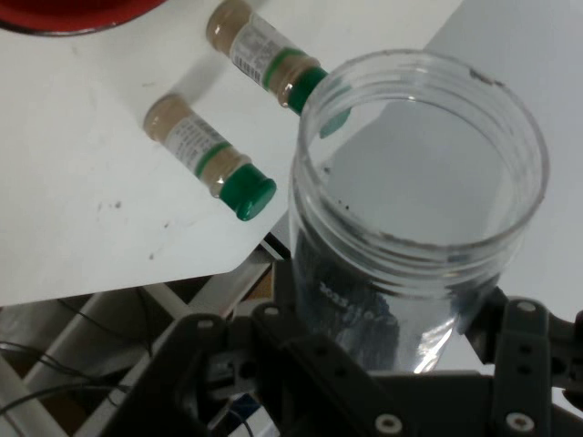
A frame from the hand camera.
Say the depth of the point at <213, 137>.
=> ~38.3cm
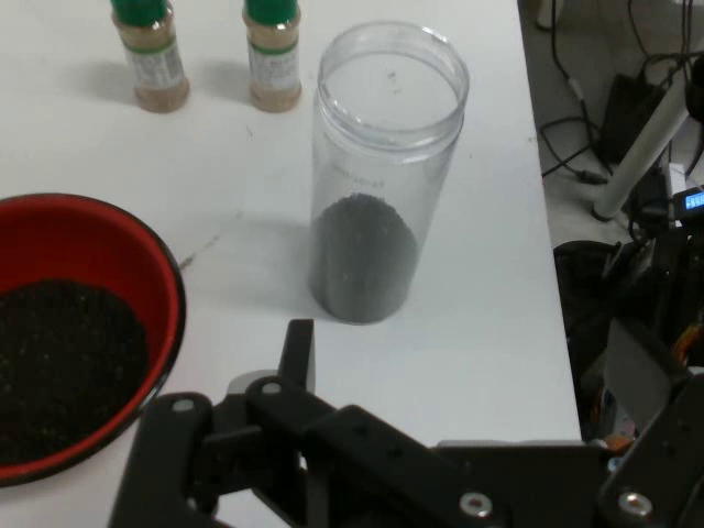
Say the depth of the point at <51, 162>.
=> ~44.7cm
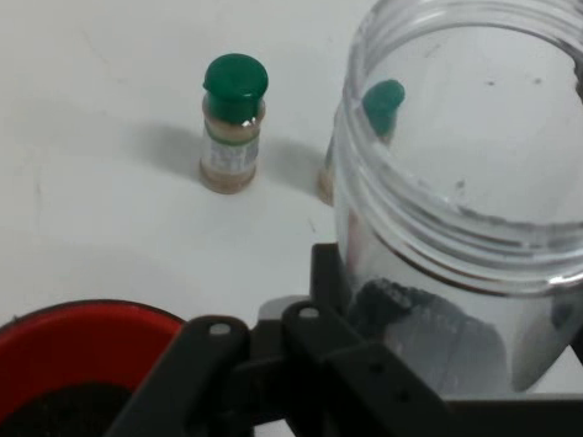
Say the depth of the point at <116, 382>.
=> ~41.7cm
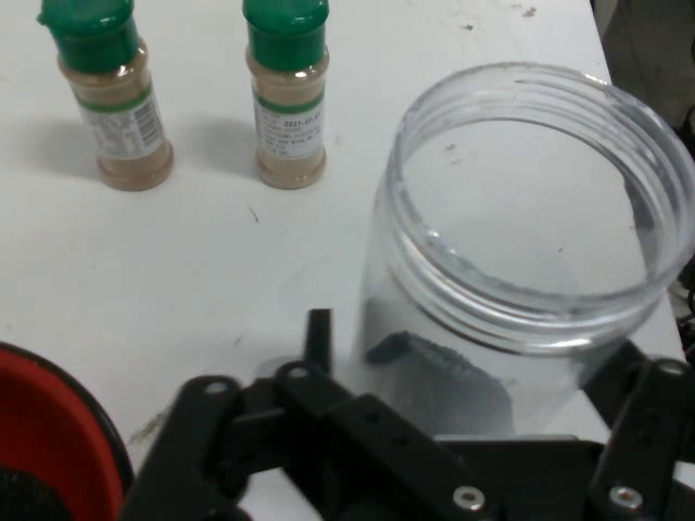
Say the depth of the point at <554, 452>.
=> ~11.6cm
